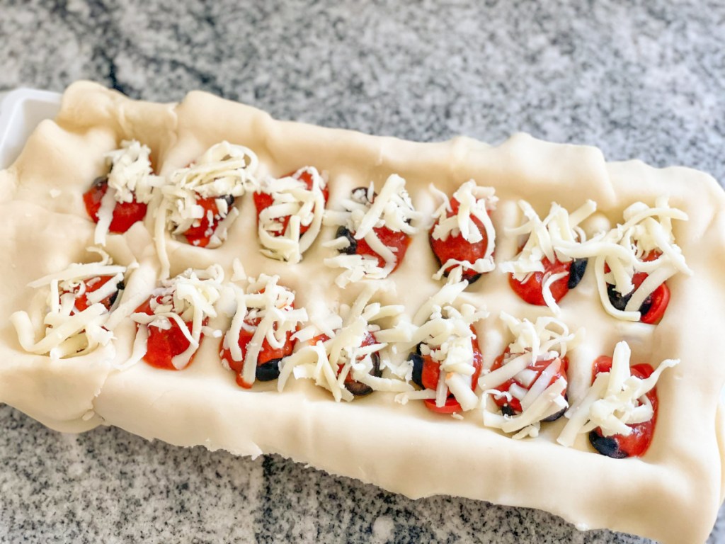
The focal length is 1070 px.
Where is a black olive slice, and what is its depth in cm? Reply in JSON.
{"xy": [625, 299], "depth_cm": 38.6}
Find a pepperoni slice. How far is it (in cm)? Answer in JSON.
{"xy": [638, 428], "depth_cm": 36.9}
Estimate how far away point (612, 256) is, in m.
0.38
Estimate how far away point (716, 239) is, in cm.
38.5
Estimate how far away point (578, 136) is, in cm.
47.8
